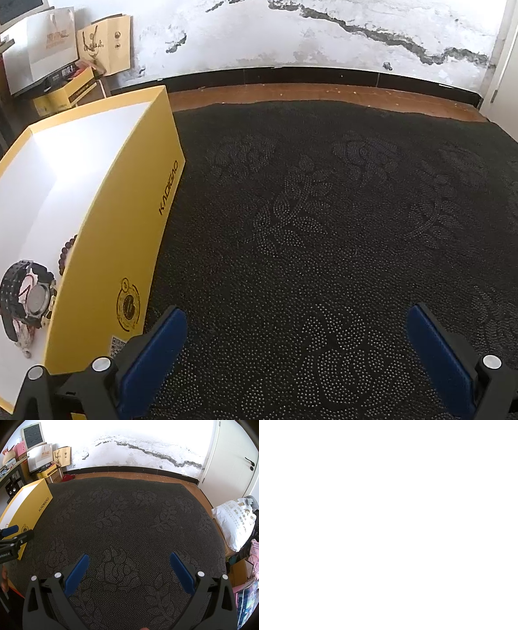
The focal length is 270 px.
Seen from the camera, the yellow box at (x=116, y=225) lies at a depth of 177 mm.
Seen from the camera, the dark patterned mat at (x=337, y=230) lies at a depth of 256 mm.
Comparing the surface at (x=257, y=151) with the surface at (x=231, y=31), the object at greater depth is the surface at (x=231, y=31).
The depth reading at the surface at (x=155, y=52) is 1324 mm.
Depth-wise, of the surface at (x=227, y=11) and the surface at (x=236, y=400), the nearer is the surface at (x=236, y=400).
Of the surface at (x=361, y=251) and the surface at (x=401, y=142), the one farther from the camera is the surface at (x=401, y=142).
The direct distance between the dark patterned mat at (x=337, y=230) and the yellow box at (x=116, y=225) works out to 196 mm.
